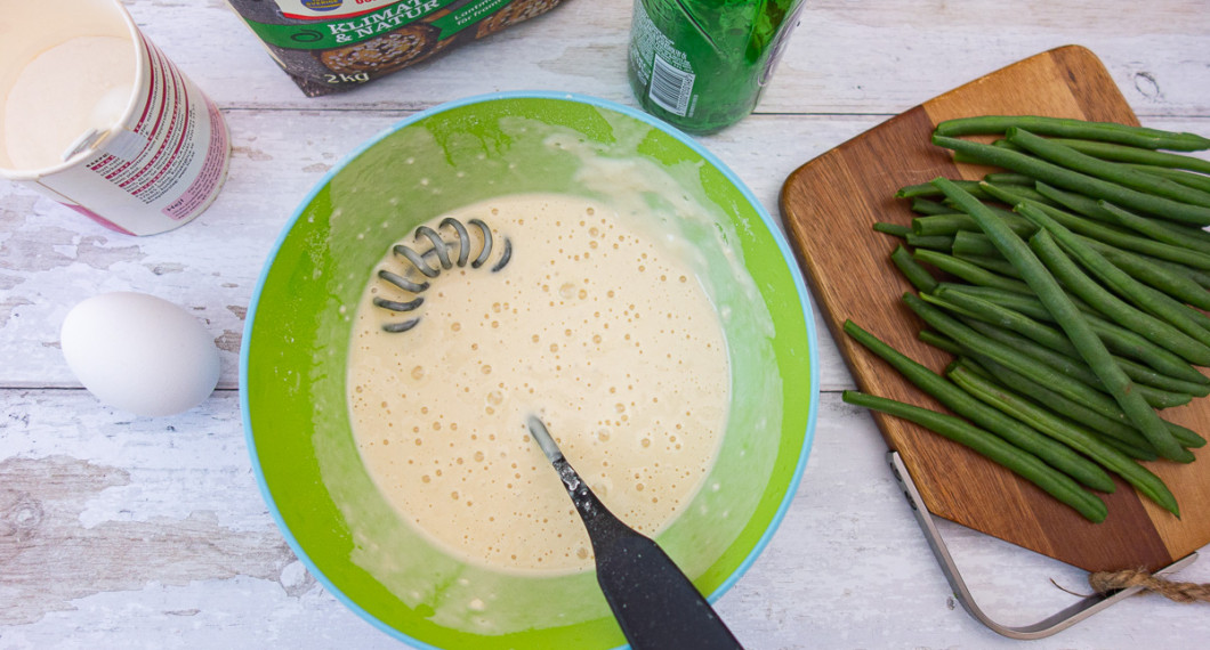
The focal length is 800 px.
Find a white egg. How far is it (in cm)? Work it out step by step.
Position in the image: (140, 352)
Opposite edges: (63, 324), (217, 382)
Apparent size = √((217 − 63)² + (382 − 324)²) = 165 px
Physical size ≈ 5.5 cm
Depth = focal length × physical size ÷ apparent size = 800 × 5.5 ÷ 165 = 26.7 cm
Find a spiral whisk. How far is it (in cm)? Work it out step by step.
Position in the image: (437, 265)
Opposite edges: (377, 306), (489, 227)
Apparent size = √((489 − 377)² + (306 − 227)²) = 137 px
Physical size ≈ 5.0 cm
Depth = focal length × physical size ÷ apparent size = 800 × 5.0 ÷ 137 = 29.2 cm
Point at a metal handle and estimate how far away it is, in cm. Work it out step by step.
Position in the image: (969, 601)
Opposite edges: (887, 461), (1095, 612)
Apparent size = √((1095 − 887)² + (612 − 461)²) = 257 px
Physical size ≈ 9.9 cm
Depth = focal length × physical size ÷ apparent size = 800 × 9.9 ÷ 257 = 30.8 cm
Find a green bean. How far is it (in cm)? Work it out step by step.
Position in the image: (1071, 322)
Opposite edges: (945, 179), (1183, 462)
Apparent size = √((1183 − 945)² + (462 − 179)²) = 370 px
Physical size ≈ 13.1 cm
Depth = focal length × physical size ÷ apparent size = 800 × 13.1 ÷ 370 = 28.3 cm
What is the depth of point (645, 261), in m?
0.306
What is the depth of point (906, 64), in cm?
34.6
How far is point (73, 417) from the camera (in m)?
0.305
